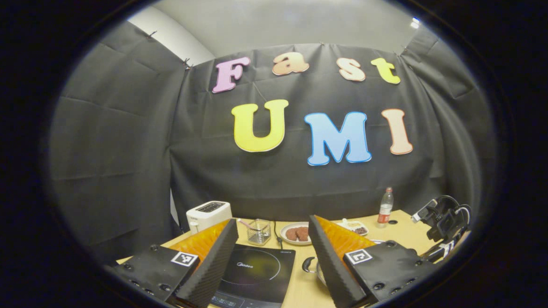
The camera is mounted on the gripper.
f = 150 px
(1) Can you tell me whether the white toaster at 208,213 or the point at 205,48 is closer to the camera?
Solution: the white toaster at 208,213
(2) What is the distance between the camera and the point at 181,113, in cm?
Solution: 97.3 cm
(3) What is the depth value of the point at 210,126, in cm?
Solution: 93.6 cm
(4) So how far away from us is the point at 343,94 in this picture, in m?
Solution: 0.822 m
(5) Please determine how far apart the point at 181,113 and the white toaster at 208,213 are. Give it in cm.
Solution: 88.9 cm
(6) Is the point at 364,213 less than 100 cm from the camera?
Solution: yes
